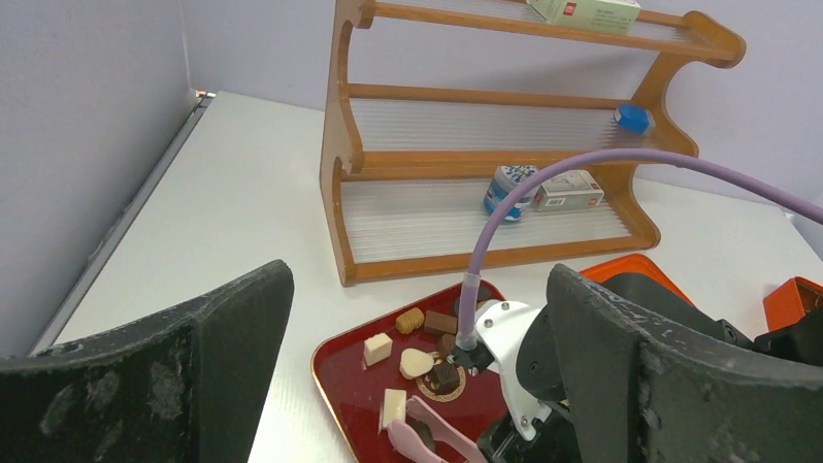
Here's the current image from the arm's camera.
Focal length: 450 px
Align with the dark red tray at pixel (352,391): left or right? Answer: Left.
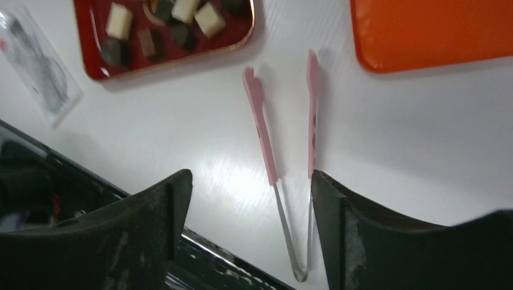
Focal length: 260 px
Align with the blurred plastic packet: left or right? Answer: Left.
